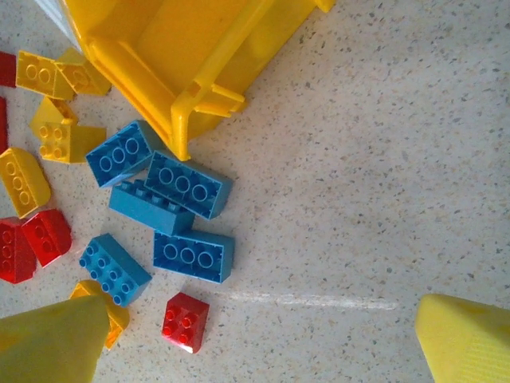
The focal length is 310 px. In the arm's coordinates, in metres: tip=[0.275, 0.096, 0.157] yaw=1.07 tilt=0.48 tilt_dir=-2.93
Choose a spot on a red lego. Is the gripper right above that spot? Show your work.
Red lego: pixel (186, 313)
Where the gripper would land: (322, 221)
Offset right in the picture ≈ -0.109 m
Offset up in the picture ≈ -0.081 m
Picture right, in the arm's axes = (cos(yaw), sin(yaw)) = (cos(1.07), sin(1.07)) = (0.480, 0.877)
Picture up, in the arm's axes = (-sin(yaw), cos(yaw)) = (-0.877, 0.480)
Move = offset right × picture right + offset up × picture up = -0.109 × (0.480, 0.877) + (-0.081) × (-0.877, 0.480) = (0.019, -0.134) m
Target = tip + move = (0.275, 0.096) + (0.019, -0.134) = (0.294, -0.038) m
Length of the move = √(0.019² + (-0.134)²) = 0.135 m
Lined up (within 0.02 m)? 0.135 ≥ 0.02, so no
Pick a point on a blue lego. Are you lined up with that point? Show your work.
Blue lego: pixel (123, 278)
Where the gripper would land: (322, 221)
Offset right in the picture ≈ -0.172 m
Offset up in the picture ≈ -0.058 m
Picture right, in the arm's axes = (cos(yaw), sin(yaw)) = (cos(1.07), sin(1.07)) = (0.480, 0.877)
Picture up, in the arm's axes = (-sin(yaw), cos(yaw)) = (-0.877, 0.480)
Move = offset right × picture right + offset up × picture up = -0.172 × (0.480, 0.877) + (-0.058) × (-0.877, 0.480) = (-0.032, -0.179) m
Target = tip + move = (0.275, 0.096) + (-0.032, -0.179) = (0.243, -0.083) m
Length of the move = √((-0.032)² + (-0.179)²) = 0.182 m
Lined up (within 0.02 m)? 0.182 ≥ 0.02, so no
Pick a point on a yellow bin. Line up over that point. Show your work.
Yellow bin: pixel (183, 59)
Where the gripper would land: (322, 221)
Offset right in the picture ≈ -0.109 m
Offset up in the picture ≈ 0.127 m
Picture right, in the arm's axes = (cos(yaw), sin(yaw)) = (cos(1.07), sin(1.07)) = (0.480, 0.877)
Picture up, in the arm's axes = (-sin(yaw), cos(yaw)) = (-0.877, 0.480)
Move = offset right × picture right + offset up × picture up = -0.109 × (0.480, 0.877) + 0.127 × (-0.877, 0.480) = (-0.164, -0.035) m
Target = tip + move = (0.275, 0.096) + (-0.164, -0.035) = (0.111, 0.061) m
Length of the move = √((-0.164)² + (-0.035)²) = 0.168 m
Lined up before the move (within 0.02 m)? 0.168 ≥ 0.02, so no
